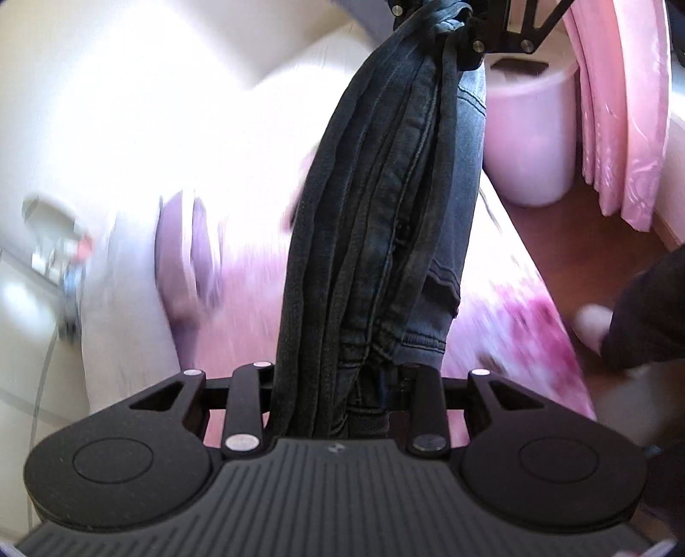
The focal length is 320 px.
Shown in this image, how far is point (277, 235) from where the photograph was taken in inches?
32.01

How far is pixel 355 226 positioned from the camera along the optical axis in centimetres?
9.5

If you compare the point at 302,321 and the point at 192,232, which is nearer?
the point at 302,321

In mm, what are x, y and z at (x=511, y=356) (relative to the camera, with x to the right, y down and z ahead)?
(229, 111, 366)

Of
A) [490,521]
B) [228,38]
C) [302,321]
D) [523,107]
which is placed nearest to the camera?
[490,521]

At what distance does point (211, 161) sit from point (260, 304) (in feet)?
1.724

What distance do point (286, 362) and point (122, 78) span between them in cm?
122.9

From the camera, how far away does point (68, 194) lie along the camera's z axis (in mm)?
1084

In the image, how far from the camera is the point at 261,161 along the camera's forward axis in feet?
3.046

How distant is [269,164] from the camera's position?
36.85 inches

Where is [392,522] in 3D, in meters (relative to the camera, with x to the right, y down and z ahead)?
(0.009, 0.040, 0.039)

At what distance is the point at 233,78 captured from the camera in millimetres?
903

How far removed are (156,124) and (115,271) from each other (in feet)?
1.943

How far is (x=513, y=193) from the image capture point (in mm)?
993

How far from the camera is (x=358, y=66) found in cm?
75.1

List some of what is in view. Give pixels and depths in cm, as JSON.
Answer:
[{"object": "wooden floor", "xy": [600, 239], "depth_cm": 78.3}, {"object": "pink bin", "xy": [531, 137], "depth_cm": 73.3}]

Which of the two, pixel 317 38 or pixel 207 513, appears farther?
pixel 317 38

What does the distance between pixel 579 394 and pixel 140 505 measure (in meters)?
0.426
